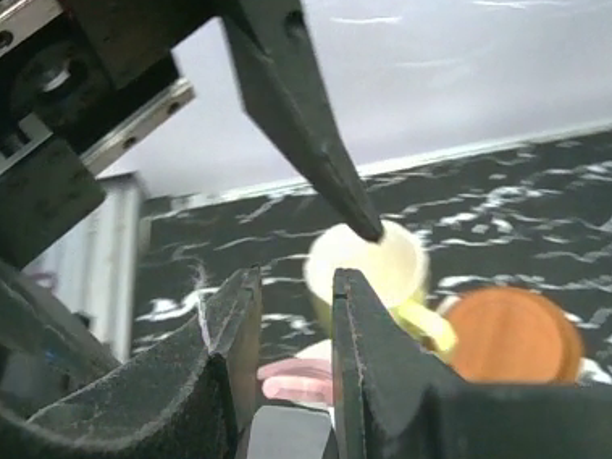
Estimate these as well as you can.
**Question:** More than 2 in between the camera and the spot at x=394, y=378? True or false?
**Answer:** true

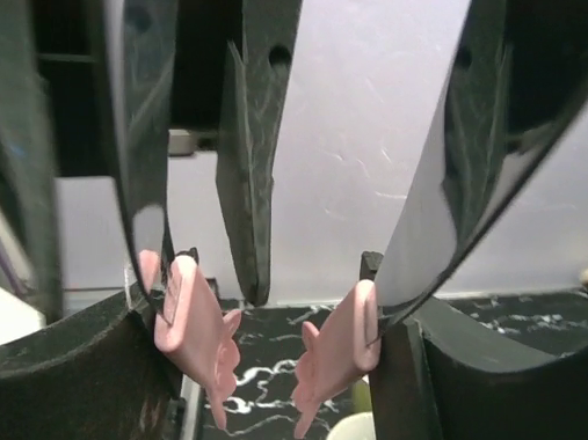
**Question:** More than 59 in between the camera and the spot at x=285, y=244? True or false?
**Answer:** false

